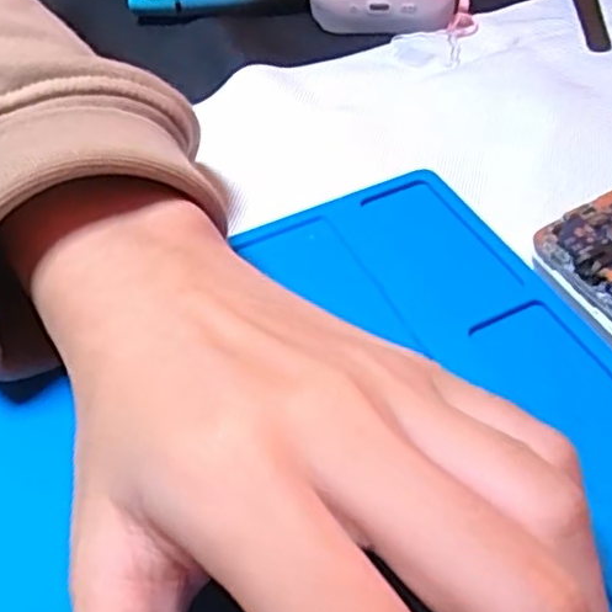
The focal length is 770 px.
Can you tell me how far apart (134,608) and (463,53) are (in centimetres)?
25.6

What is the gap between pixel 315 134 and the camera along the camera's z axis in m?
0.30

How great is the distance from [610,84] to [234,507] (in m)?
0.25

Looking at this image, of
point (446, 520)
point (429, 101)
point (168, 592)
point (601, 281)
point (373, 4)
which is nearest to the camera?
point (446, 520)

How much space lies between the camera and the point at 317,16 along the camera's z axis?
34.2cm

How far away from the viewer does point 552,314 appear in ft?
0.69

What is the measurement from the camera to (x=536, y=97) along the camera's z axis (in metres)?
0.28

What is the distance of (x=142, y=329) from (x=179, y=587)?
5.4cm

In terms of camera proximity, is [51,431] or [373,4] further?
[373,4]

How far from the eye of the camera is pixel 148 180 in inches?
7.83

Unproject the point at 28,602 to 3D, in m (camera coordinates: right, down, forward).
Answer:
(-0.059, 0.064, 0.181)

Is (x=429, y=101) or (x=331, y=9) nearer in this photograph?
(x=429, y=101)

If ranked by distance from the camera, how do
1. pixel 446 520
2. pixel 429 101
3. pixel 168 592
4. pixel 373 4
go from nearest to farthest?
pixel 446 520, pixel 168 592, pixel 429 101, pixel 373 4

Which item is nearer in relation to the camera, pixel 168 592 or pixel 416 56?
pixel 168 592

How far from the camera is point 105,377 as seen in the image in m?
0.17

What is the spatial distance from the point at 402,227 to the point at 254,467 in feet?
0.45

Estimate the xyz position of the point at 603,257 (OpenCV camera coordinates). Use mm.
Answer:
(81, -13, 203)

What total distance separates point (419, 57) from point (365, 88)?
0.104ft

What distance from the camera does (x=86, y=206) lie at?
196 mm

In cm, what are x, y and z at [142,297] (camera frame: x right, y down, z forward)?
(-3.6, -0.2, 17.8)

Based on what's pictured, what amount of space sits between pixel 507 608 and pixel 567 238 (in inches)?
5.12

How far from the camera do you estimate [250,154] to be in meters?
0.31

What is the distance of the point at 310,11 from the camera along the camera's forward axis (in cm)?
34.6
